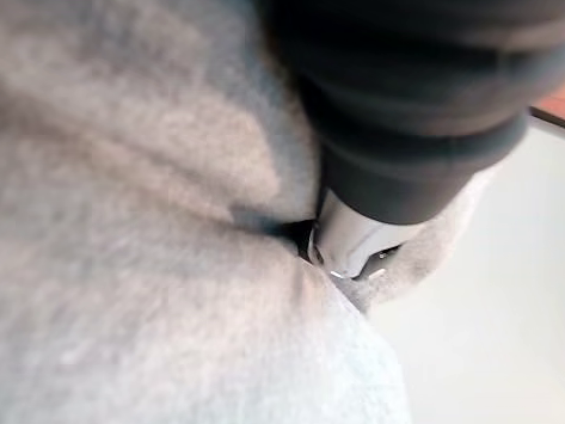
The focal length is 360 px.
For the spot at (x=413, y=219) and the spot at (x=462, y=35), whose distance to the camera is larger?
A) the spot at (x=462, y=35)
B) the spot at (x=413, y=219)
B

For the spot at (x=73, y=45) and the spot at (x=190, y=253), whose distance to the camera is larger?
A) the spot at (x=73, y=45)
B) the spot at (x=190, y=253)
B

Next, the distance between the spot at (x=134, y=241) and the spot at (x=73, y=45). Answer in centimetres.
3.3 cm

Let me know the depth of the spot at (x=134, y=241).
A) 10.2 cm
B) 6.4 cm
C) 16.4 cm
B

Please compute the straight-line distance between the spot at (x=413, y=219) and the spot at (x=382, y=160).
A) 1.8 cm
B) 3.6 cm
A

What's the depth to the spot at (x=189, y=104)?
A) 6.1 cm
B) 11.3 cm
A

